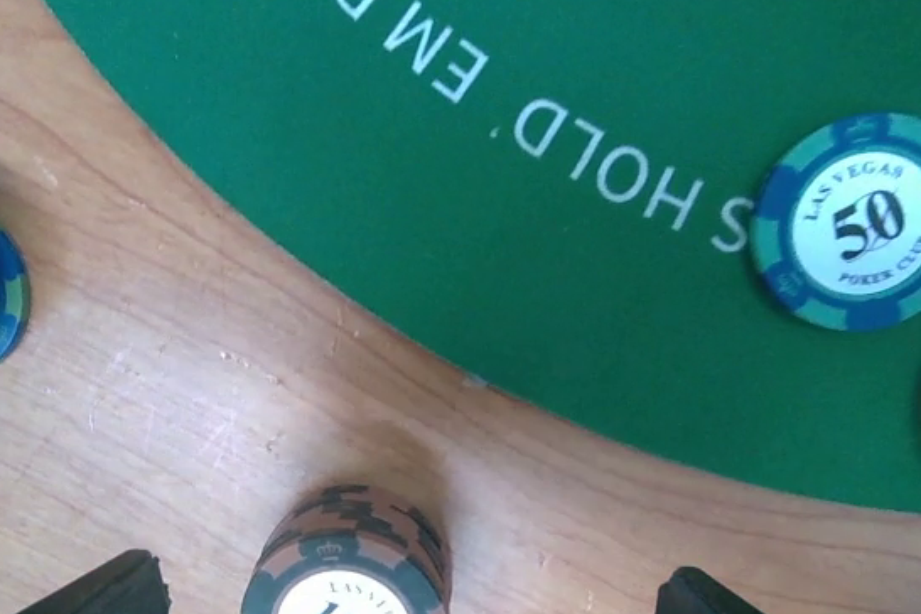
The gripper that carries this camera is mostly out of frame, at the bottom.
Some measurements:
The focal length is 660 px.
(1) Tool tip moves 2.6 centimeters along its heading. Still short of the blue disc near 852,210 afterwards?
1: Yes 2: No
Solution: 1
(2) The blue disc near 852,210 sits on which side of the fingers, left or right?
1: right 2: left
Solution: 1
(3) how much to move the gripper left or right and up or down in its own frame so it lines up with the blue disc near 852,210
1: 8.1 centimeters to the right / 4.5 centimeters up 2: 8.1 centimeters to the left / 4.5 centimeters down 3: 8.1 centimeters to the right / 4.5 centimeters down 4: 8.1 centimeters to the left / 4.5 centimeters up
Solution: 1
